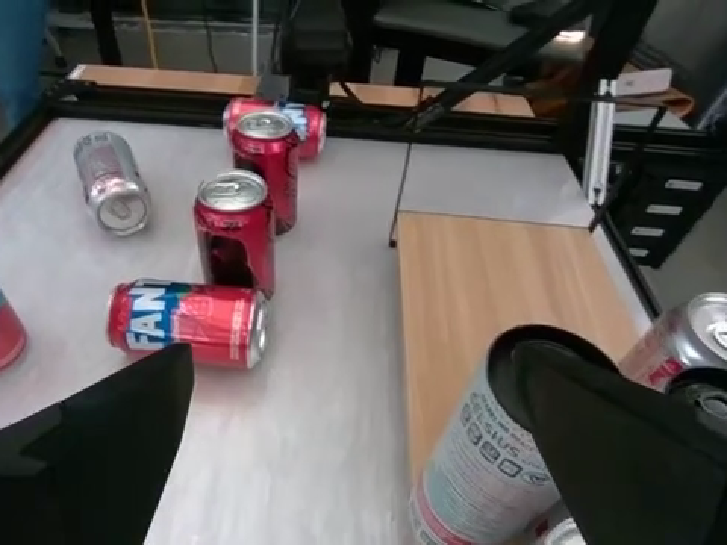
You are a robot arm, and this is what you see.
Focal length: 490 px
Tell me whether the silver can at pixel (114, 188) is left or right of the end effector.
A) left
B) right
A)
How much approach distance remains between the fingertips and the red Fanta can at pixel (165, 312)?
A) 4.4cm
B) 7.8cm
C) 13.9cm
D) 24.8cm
D)
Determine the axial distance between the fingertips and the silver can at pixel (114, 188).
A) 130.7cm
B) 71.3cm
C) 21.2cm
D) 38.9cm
D)
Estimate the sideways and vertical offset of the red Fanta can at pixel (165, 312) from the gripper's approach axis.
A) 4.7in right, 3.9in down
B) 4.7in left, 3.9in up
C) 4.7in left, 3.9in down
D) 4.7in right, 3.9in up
C)
